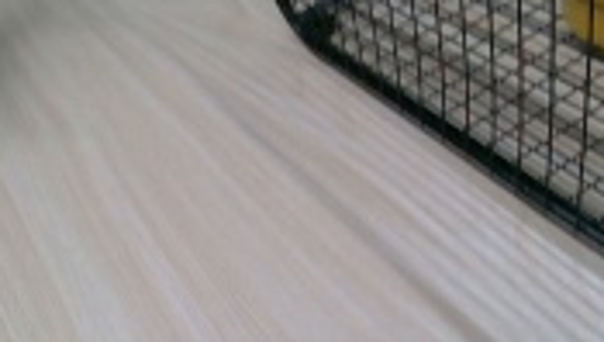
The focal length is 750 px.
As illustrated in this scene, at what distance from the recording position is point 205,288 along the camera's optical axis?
0.853 feet

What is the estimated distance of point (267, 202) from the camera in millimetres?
288

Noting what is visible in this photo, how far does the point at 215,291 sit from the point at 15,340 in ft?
0.25

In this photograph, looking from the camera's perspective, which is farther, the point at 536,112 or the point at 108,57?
the point at 108,57

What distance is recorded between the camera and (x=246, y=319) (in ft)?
0.80

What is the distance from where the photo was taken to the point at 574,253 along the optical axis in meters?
0.23

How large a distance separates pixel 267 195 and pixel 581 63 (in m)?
0.13

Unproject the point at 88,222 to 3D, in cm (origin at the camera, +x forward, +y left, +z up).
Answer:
(30.3, 8.8, -2.1)

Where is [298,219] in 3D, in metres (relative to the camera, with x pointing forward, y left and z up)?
(0.276, 0.002, -0.018)

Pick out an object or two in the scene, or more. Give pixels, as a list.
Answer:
- black wire basket (502,12)

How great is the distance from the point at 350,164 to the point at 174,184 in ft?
0.24

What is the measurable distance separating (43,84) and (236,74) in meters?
0.12

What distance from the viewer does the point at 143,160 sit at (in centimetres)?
32.8

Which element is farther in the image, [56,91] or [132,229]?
[56,91]

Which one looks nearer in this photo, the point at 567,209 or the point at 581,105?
the point at 567,209

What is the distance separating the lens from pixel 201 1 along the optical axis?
42.9cm

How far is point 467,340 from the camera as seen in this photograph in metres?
0.22

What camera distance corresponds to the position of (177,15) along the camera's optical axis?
42.4 centimetres
